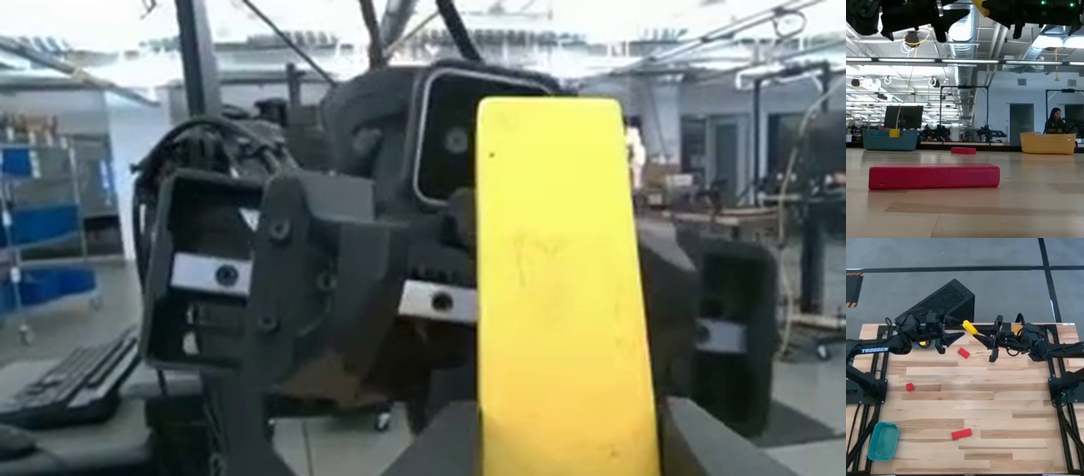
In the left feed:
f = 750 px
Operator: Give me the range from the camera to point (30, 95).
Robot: 513.0 cm
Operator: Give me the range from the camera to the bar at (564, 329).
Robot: 11.1 cm
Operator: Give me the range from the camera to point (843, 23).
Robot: 485.8 cm
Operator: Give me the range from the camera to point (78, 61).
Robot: 503.6 cm
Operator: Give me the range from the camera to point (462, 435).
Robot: 8.9 cm
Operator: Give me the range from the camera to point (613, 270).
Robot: 11.5 cm
